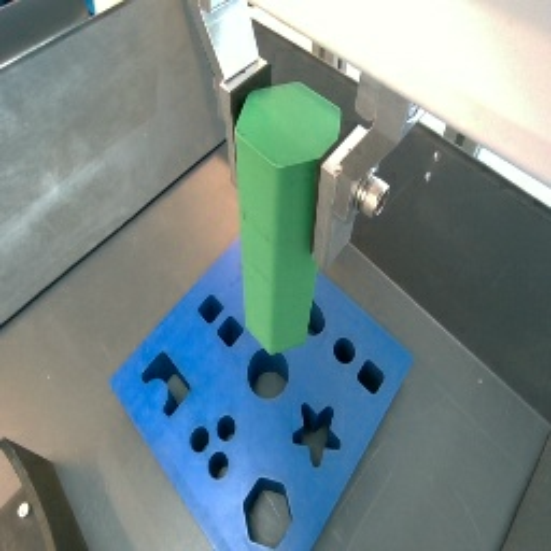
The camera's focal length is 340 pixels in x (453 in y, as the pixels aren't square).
| the block at (227, 392) depth estimate | 13.5 inches |
| point (388, 244) depth estimate | 17.0 inches |
| point (270, 112) depth estimate | 4.8 inches |
| point (29, 291) depth estimate | 18.0 inches |
